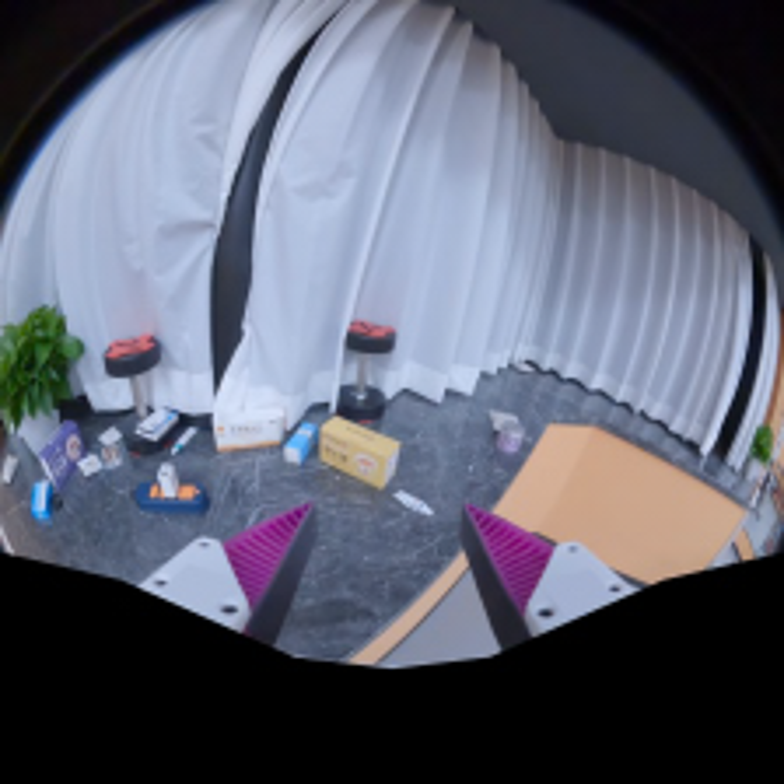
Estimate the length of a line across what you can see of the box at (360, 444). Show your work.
True size ≈ 10.5 cm
Endpoints: (349, 471), (367, 429)
Apparent size = √((367 − 349)² + (471 − 429)²) = 46 px
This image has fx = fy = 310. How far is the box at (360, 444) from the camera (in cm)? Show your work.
Distance from the camera = focal length × true size / apparent size = 310 × 10.5 / 46 = 70.8 cm
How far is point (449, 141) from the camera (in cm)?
65.6
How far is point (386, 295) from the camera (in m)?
0.85
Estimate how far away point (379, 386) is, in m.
1.01
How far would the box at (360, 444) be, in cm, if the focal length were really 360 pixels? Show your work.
Distance from the camera = focal length × true size / apparent size = 360 × 10.5 / 46 = 82.2 cm
